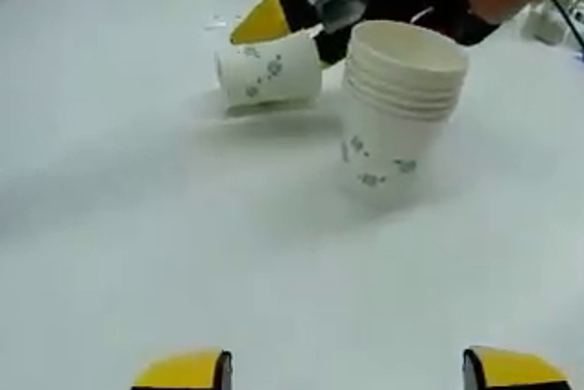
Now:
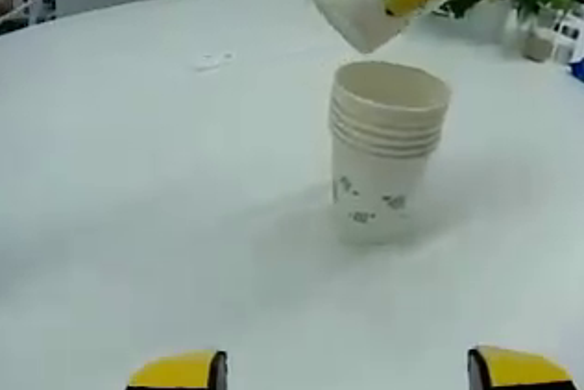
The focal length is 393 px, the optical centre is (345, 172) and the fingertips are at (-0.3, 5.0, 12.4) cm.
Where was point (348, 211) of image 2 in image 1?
[357, 173]
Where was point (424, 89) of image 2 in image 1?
[441, 52]
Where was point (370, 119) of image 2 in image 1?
[386, 76]
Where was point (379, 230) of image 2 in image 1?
[388, 193]
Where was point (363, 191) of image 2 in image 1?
[374, 152]
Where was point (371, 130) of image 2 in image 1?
[387, 88]
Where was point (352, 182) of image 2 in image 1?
[363, 142]
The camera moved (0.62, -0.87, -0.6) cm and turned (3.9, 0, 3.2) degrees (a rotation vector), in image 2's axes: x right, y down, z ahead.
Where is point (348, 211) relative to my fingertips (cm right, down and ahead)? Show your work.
Match in image 1: (357, 173)
Lens distortion: small
With the camera's turn undone = (357, 173) rotated by (-3.9, 0, -3.2) degrees = (358, 199)
Shift in y = 199 - 211 = -12 px
Pixels from centre = 199 - 172 = 27 px
Depth = (focal length * move down - pixels from centre * move ahead) / shift = (393 * (-0.87) - 27 * (-0.6)) / (-12) = (-341.91 - (-16.2)) / (-12) = -325.71 / (-12) = 27.1 cm
Right of the camera = (x - centre x) * depth / focal length = (348 - 345) * 27.1 / 393 = 0.2 cm
Down from the camera = (y - centre y) * depth / focal length = (211 - 172) * 27.1 / 393 = 2.7 cm
From the fingertips = (right, down, depth) - fingertips = (0.2, 2.7, 27.1) - (-0.3, 5.0, 12.4) = (0.5, -2.3, 14.7) cm
Between the fingers? no
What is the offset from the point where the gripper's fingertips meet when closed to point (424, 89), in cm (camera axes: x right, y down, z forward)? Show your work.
Match in image 1: (441, 52)
Lens distortion: too large to triangulate
Depth by eye ≈ 26.4 cm
Right of the camera ≈ 5.4 cm
Down from the camera ≈ -5.7 cm
From the fingertips = (right, down, depth) - fingertips = (5.4, -5.7, 26.4) - (-0.3, 5.0, 12.4) = (5.7, -10.7, 14.0) cm
Between the fingers? no
